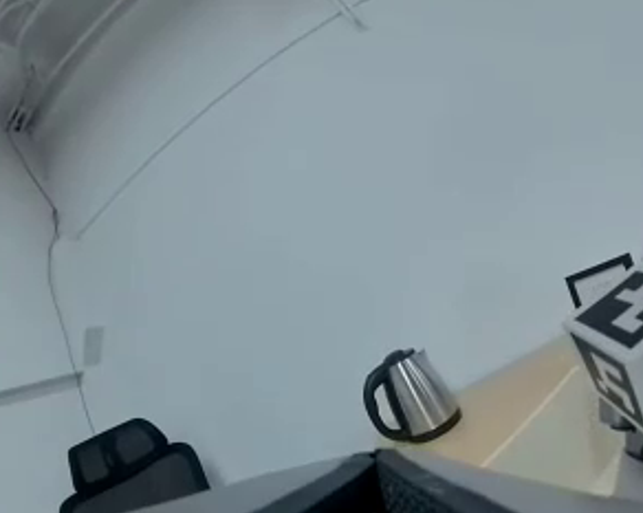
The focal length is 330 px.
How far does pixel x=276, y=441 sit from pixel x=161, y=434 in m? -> 0.425 m
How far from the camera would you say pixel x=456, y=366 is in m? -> 0.956 m
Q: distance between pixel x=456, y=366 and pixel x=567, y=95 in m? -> 0.979 m
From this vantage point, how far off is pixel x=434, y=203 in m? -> 1.010 m
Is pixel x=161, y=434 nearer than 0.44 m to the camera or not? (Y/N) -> N
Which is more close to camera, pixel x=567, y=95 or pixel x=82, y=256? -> pixel x=567, y=95
